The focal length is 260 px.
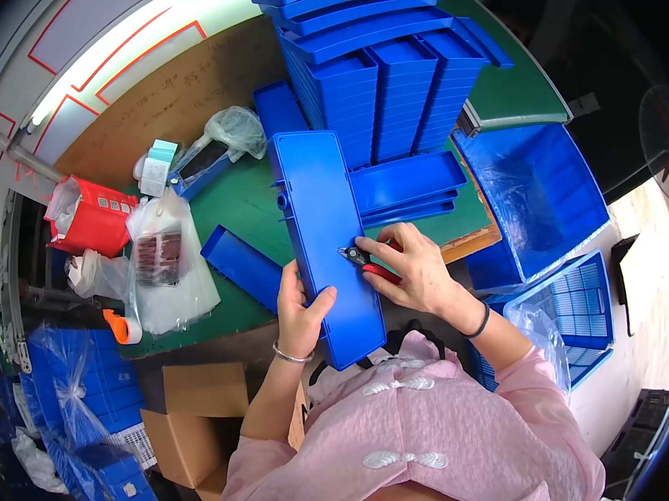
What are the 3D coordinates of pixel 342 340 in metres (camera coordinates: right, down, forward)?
(0.012, 0.115, 0.314)

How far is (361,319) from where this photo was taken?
332mm

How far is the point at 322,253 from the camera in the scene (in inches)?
11.89

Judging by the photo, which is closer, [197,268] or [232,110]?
[232,110]

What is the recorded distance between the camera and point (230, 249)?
60.1 cm

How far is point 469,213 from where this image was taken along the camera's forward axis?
2.011 ft

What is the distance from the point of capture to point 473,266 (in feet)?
3.04

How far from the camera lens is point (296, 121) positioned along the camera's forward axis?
538 mm

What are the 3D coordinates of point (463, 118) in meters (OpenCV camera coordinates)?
(0.409, -0.410, 0.652)

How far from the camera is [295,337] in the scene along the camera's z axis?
27.5cm

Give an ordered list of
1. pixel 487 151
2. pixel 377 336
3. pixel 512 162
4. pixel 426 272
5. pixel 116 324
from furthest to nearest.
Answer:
1. pixel 512 162
2. pixel 487 151
3. pixel 116 324
4. pixel 377 336
5. pixel 426 272

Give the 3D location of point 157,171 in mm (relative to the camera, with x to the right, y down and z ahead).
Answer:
(-494, -227, 573)

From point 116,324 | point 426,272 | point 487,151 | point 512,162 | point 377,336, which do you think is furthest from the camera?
point 512,162

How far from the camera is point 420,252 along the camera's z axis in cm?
28.4

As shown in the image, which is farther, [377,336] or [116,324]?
[116,324]

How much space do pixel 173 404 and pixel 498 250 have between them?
117.9cm

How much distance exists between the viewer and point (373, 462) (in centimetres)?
14.5

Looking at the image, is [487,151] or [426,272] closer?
[426,272]

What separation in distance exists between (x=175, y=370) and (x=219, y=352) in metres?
0.58

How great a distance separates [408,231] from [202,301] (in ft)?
1.71

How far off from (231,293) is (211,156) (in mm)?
383

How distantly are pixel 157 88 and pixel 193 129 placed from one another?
187mm

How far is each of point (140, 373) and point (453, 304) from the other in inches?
73.52
